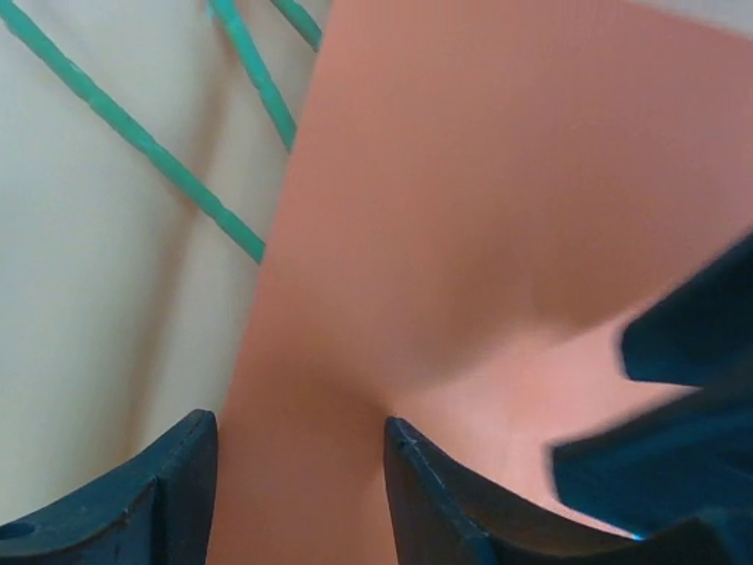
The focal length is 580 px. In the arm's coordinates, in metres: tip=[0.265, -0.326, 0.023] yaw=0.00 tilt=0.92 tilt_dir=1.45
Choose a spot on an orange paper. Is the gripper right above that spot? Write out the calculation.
Orange paper: pixel (476, 191)
Where the gripper would land: (295, 423)
Error right in the image ≈ 0.051 m
Error up in the image ≈ 0.065 m
Image right, in the arm's axes = (cos(yaw), sin(yaw)) = (cos(0.00), sin(0.00)) = (1.000, 0.000)
Image up, in the arm's axes = (-sin(yaw), cos(yaw)) = (0.000, 1.000)
Move = error right × image right + error up × image up = 0.051 × (1.000, 0.000) + 0.065 × (0.000, 1.000) = (0.051, 0.065) m
Goal = tip + move = (0.265, -0.326) + (0.051, 0.065) = (0.316, -0.261) m
Distance to move = √(0.051² + 0.065²) = 0.083 m
Lined up (within 0.02 m)? 0.083 ≥ 0.02, so no
